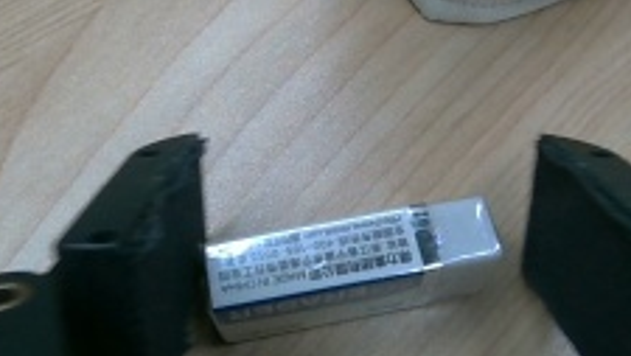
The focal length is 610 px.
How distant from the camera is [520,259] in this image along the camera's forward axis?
0.11 m

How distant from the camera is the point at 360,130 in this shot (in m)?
0.12

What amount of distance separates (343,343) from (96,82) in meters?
0.07

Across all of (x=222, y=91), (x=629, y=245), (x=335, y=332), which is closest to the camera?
(x=629, y=245)

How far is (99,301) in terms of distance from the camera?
69 mm

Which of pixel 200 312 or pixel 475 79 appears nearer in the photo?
pixel 200 312

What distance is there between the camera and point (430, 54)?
5.03 inches

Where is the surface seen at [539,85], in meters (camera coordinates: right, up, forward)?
(0.046, 0.019, 0.124)

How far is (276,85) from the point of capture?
12.4cm

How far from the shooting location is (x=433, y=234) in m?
0.09

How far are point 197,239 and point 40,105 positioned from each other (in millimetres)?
54

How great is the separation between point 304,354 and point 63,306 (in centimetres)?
4.3

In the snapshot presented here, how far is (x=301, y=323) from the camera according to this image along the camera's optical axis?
97mm

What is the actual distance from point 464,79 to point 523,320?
5.0cm

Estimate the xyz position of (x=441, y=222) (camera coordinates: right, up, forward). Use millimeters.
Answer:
(19, -7, 91)

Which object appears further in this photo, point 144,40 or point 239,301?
point 144,40

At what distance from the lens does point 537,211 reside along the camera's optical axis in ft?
0.29
